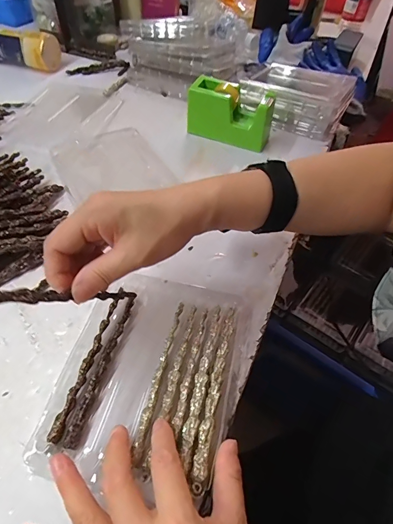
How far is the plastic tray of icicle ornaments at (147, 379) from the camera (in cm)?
31.1
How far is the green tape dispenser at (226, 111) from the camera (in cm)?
55.6
